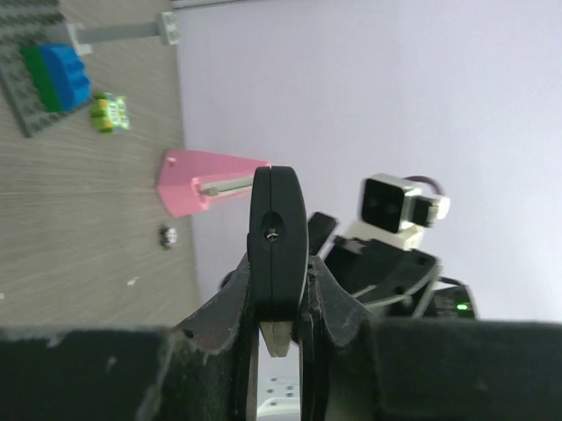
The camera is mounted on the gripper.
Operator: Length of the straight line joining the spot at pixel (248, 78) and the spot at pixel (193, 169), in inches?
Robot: I get 11.6 in.
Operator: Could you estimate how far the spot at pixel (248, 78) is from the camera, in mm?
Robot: 869 mm, roughly.
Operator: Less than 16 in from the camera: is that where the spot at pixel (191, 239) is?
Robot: Nope
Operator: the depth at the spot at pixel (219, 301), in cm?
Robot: Somewhere near 9.2 cm.
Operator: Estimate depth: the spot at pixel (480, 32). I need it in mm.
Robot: 815 mm or so.
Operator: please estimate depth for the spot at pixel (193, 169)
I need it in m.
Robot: It's about 0.702 m away.
